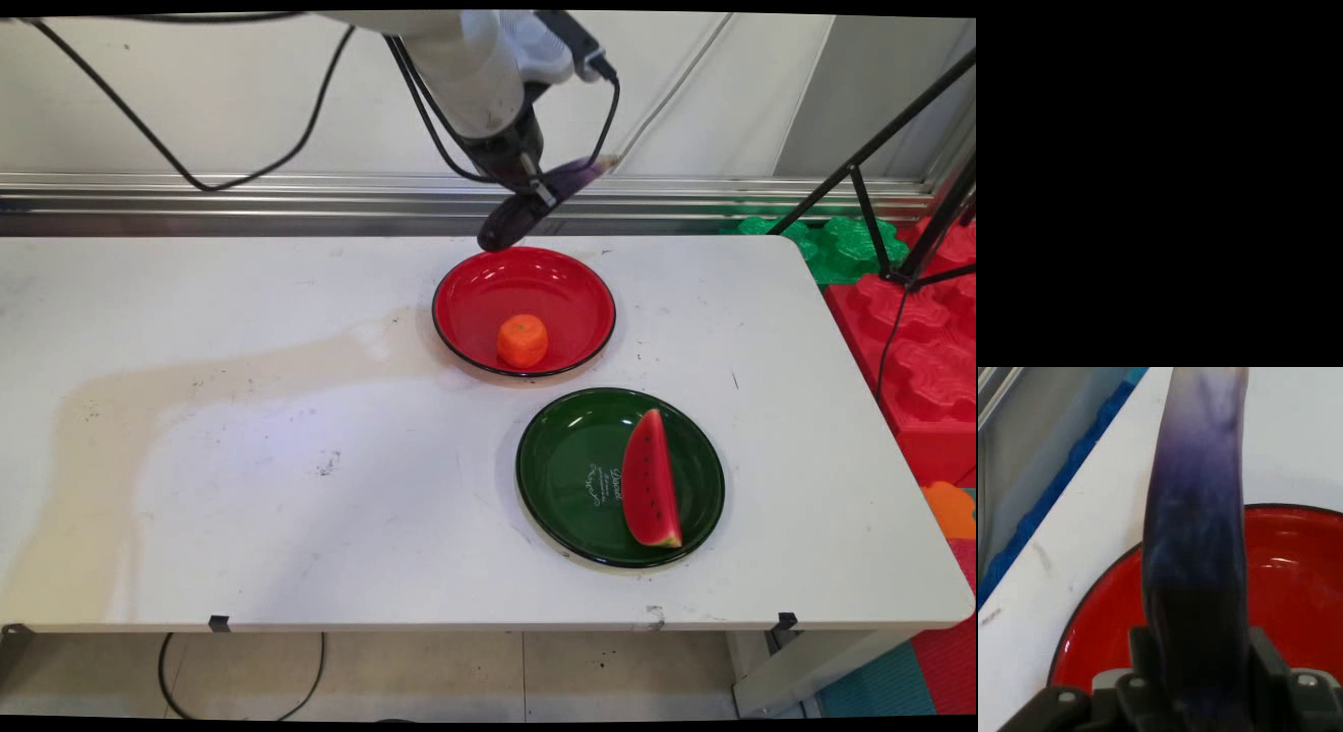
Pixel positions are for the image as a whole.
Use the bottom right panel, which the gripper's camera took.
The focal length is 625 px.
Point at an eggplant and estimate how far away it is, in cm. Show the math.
Location: (1197, 544)
Opposite edges: (1144, 535), (1244, 532)
Apparent size = sqrt((1244 - 1144)^2 + (535 - 532)^2) = 100 px
Real size ≈ 2.4 cm
Distance from the camera = focal length * real size / apparent size = 625 * 2.4 / 100 = 15.0 cm
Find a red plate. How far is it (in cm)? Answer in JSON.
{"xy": [1333, 586], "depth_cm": 36.1}
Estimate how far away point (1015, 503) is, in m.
0.801
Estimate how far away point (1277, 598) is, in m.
0.371
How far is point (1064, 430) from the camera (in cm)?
80.0
